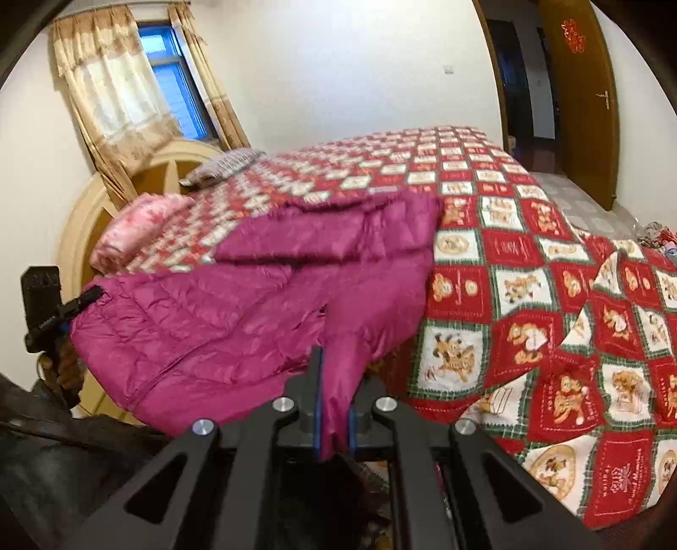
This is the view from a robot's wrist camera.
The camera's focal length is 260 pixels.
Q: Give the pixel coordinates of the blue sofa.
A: not visible
